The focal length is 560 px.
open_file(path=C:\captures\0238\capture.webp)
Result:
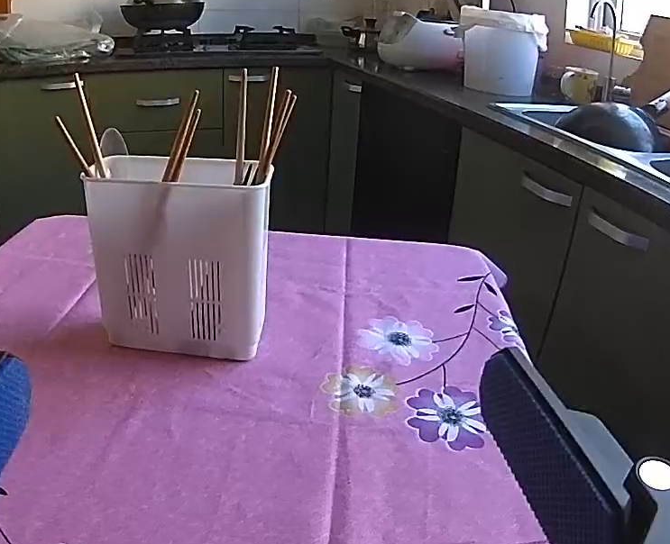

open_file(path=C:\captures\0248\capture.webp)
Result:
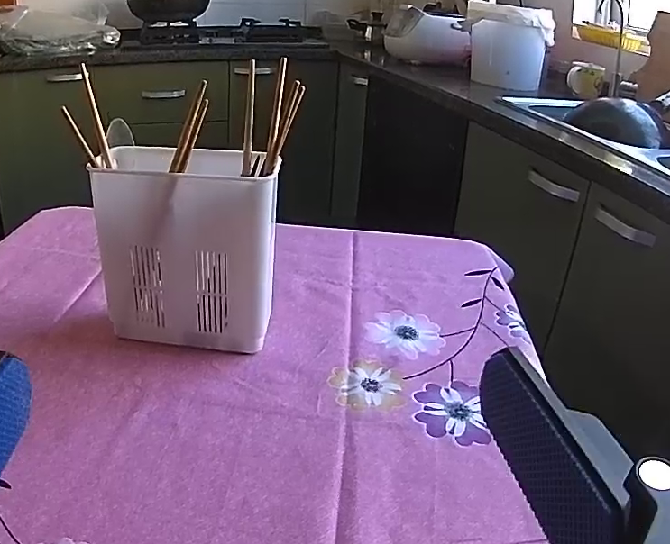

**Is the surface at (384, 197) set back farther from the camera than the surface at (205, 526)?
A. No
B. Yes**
B

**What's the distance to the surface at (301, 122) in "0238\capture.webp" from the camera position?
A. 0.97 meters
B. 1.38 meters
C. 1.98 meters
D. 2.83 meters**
C

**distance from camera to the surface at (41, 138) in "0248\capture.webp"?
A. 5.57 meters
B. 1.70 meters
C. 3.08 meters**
B

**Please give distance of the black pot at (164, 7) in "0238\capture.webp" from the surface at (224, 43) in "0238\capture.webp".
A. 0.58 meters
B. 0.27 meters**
B

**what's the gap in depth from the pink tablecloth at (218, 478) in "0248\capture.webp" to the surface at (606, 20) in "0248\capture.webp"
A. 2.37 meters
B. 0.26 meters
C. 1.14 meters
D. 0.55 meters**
C

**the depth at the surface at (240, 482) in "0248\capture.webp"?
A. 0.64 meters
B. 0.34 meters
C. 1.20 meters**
B

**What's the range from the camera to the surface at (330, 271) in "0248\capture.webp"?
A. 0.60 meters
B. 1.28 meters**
A

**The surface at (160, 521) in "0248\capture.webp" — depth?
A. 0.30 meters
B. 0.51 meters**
A

